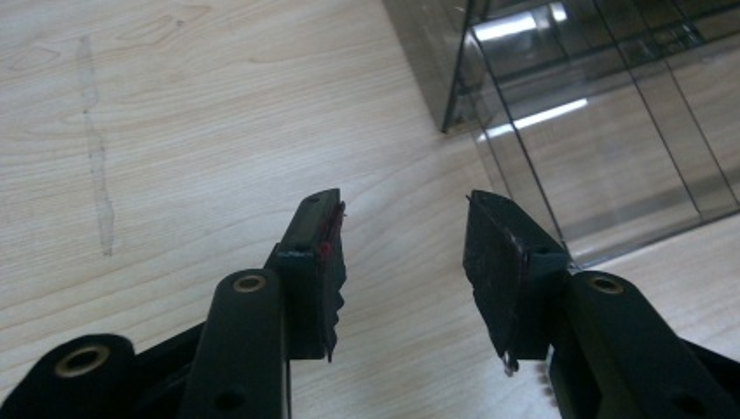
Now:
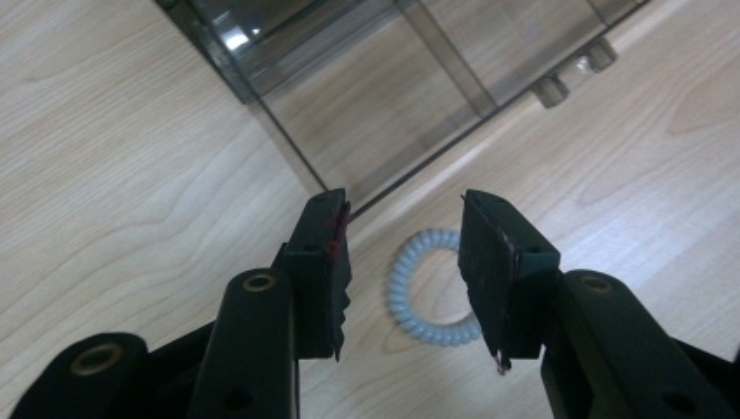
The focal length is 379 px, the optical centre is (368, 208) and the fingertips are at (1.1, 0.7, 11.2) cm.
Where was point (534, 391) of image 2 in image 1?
out of view
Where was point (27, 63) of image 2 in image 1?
[253, 46]
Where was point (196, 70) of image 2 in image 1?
[400, 90]
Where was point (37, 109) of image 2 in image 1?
[250, 85]
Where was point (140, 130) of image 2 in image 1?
[335, 127]
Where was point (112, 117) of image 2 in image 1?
[313, 110]
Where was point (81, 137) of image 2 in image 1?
[280, 118]
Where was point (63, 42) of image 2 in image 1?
[289, 37]
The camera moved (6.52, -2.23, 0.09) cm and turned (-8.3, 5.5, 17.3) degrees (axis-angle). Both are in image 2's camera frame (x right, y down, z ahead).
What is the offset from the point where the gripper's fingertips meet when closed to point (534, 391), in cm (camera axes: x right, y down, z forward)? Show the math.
Match in image 1: out of view, so can't triangulate
Estimated depth ≈ 17.2 cm
Right of the camera = (x - centre x) × depth / focal length = (534 - 368) × 17.2 / 379 = 7.5 cm
Down from the camera = (y - centre y) × depth / focal length = (391 - 208) × 17.2 / 379 = 8.3 cm
From the fingertips = (right, down, depth) - fingertips = (7.5, 8.3, 17.2) - (1.1, 0.7, 11.2) = (6.4, 7.6, 6.0) cm
Is that point where the fingertips would close? no
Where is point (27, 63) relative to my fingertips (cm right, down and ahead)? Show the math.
Match in image 1: (253, 46)
Lens distortion: small
With the camera's turn undone = (253, 46) rotated by (8.3, -5.5, -17.3) degrees = (145, 22)
Parallax in x = 145 - 27 = 118 px
Pixels from centre = 145 - 368 = -223 px
Depth = (focal length × move right - pixels from centre × move ahead) / parallax = (379 × 6.52 - (-223) × 0.09) / 118 = (2471.08 - (-20.07)) / 118 = 2491.15 / 118 = 21.1 cm
Right of the camera ≈ -19.2 cm
Down from the camera ≈ -8.2 cm
From the fingertips = (right, down, depth) - fingertips = (-19.2, -8.2, 21.1) - (1.1, 0.7, 11.2) = (-20.3, -8.9, 9.9) cm
Is that point where the fingertips would close? no
